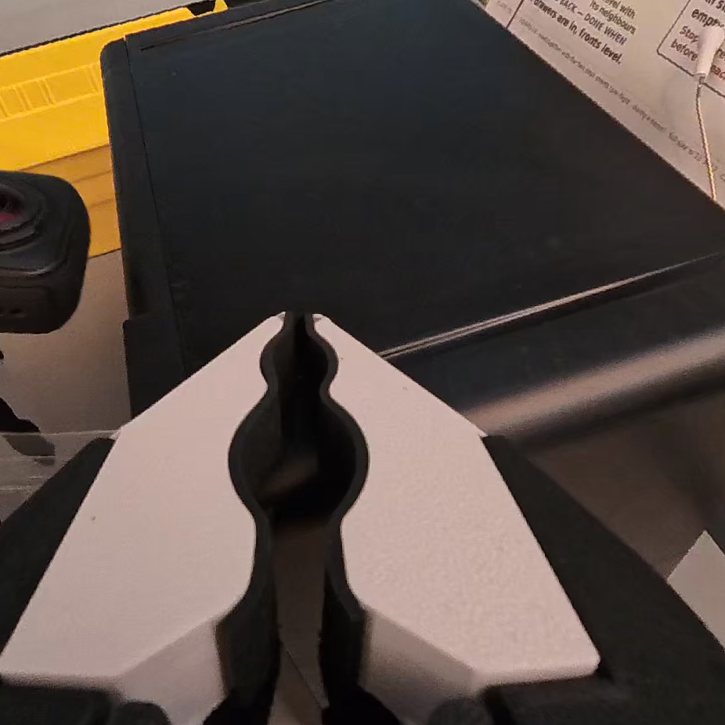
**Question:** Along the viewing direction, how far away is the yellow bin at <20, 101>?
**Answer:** 59.2 centimetres

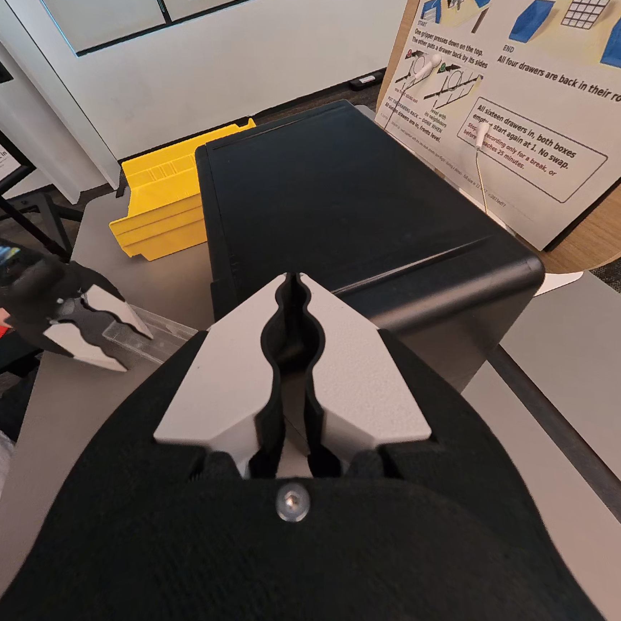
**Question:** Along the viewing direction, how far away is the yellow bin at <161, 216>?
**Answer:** 45.7 centimetres

